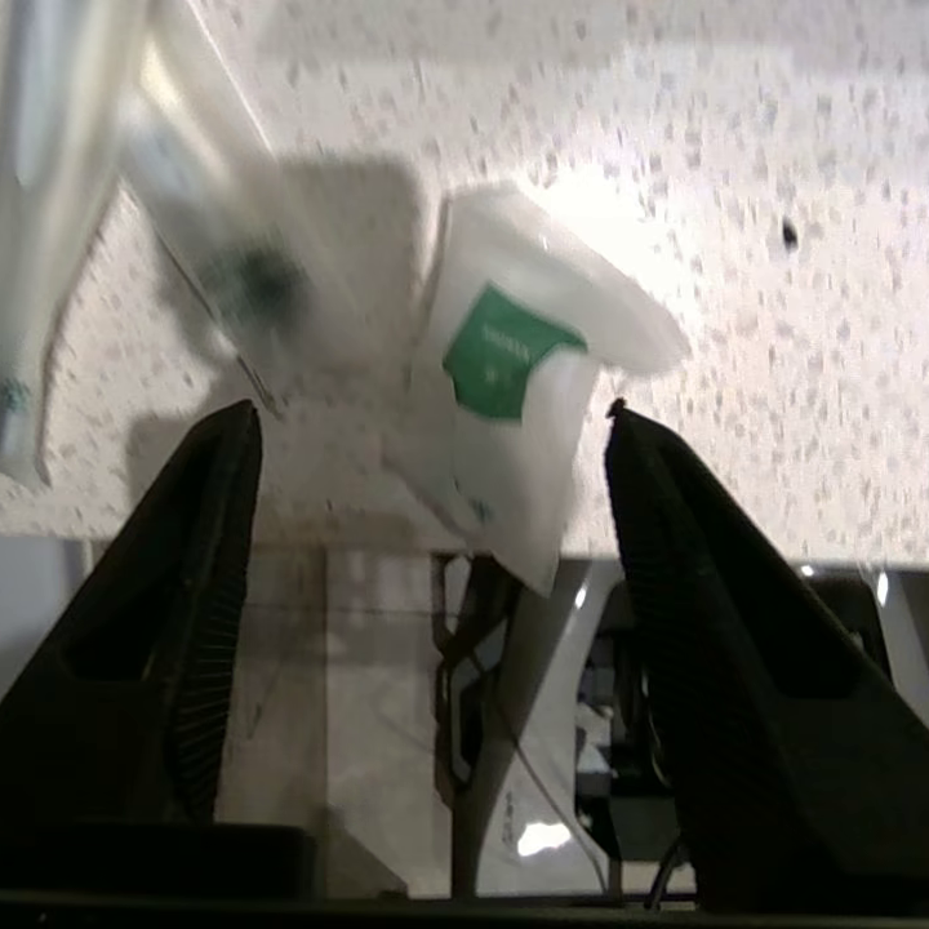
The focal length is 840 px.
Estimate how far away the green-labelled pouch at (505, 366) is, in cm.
19.1
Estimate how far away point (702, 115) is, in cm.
20.7
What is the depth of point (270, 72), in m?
0.214
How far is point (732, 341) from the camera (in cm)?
21.8
